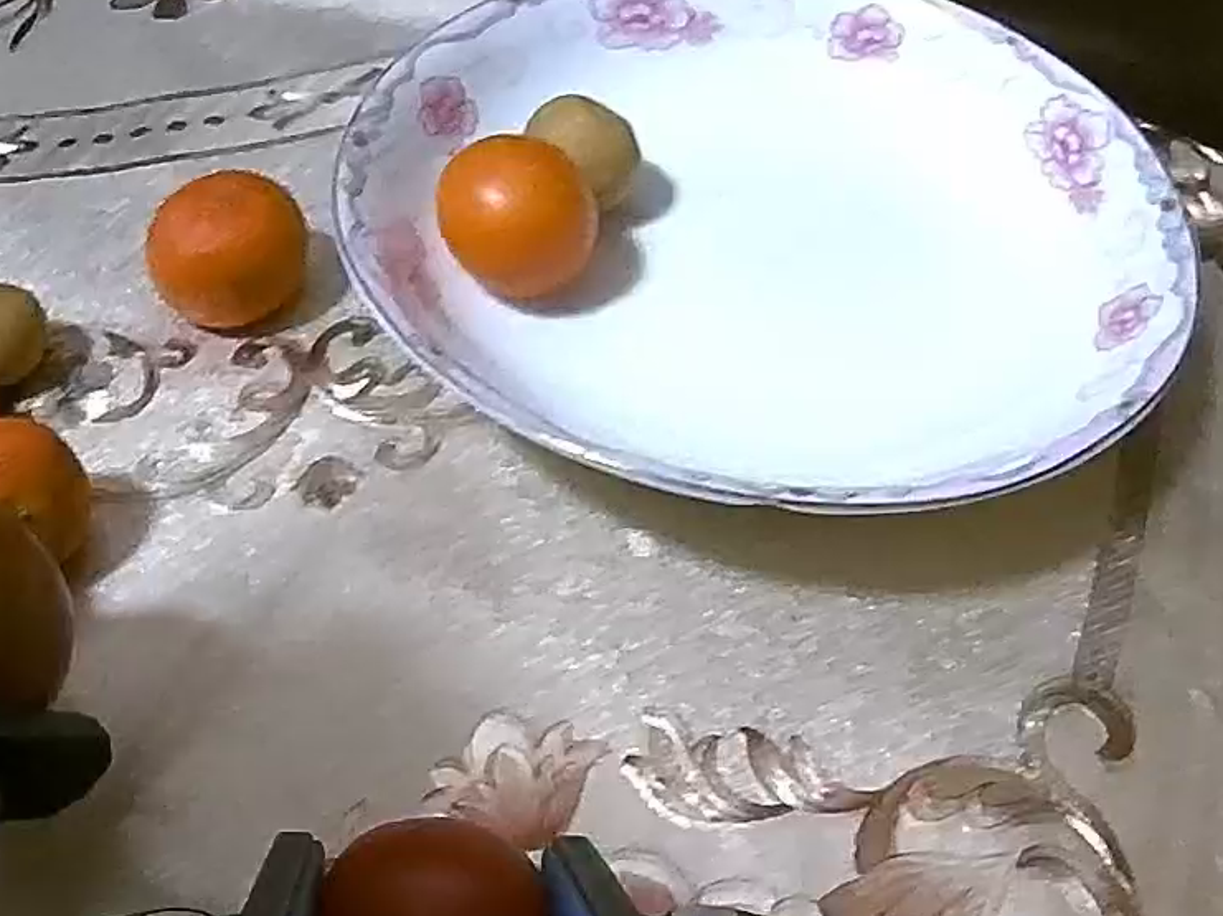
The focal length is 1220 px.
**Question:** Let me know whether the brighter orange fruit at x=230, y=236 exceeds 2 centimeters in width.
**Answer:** Yes.

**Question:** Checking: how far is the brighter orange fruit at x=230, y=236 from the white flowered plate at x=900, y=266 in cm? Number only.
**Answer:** 14.5

